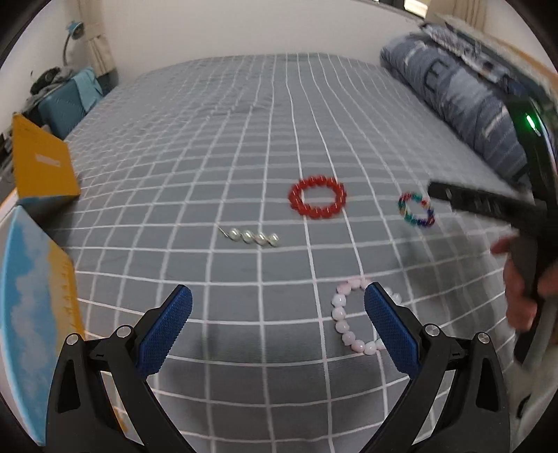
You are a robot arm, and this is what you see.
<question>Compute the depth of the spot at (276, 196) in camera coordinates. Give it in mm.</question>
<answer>267 mm, roughly.</answer>
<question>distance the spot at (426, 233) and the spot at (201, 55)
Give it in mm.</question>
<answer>Approximately 1135 mm.</answer>
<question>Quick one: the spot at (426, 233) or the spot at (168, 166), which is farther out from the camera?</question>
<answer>The spot at (168, 166) is farther.</answer>
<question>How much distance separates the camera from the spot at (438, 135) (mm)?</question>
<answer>Its depth is about 453 mm.</answer>
